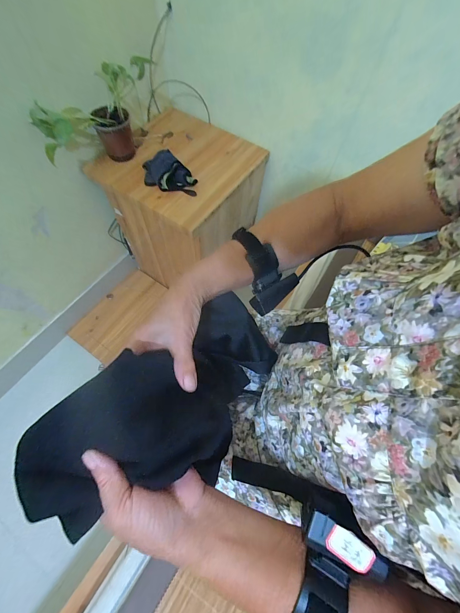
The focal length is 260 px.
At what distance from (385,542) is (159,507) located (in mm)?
178

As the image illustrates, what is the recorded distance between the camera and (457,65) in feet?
1.65

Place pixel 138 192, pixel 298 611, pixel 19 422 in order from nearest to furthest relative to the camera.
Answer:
1. pixel 298 611
2. pixel 138 192
3. pixel 19 422

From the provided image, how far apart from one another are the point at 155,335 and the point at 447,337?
0.26m

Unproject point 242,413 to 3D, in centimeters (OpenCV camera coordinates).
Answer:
(2.0, 17.6, 42.6)

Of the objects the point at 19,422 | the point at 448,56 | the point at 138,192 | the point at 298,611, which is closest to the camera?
the point at 298,611

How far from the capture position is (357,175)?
30.7 centimetres

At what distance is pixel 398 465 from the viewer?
18.4cm

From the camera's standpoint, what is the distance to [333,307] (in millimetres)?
266

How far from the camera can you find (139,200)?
696 millimetres

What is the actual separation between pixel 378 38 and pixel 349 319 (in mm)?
636

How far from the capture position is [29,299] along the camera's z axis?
0.84 m

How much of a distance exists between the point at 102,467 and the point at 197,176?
0.73 m

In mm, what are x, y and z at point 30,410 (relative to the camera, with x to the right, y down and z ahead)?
(-683, 358, 889)

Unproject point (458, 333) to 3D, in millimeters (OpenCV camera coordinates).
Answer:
(153, 18, 173)

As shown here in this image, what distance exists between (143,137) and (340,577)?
3.330 feet

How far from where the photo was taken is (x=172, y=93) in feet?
2.69

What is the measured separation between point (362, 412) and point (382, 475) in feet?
0.14

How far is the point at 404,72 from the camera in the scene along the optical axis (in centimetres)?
50.7

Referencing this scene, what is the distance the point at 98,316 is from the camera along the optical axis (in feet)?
3.52

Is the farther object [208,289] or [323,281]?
[323,281]

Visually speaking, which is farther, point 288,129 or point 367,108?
point 288,129
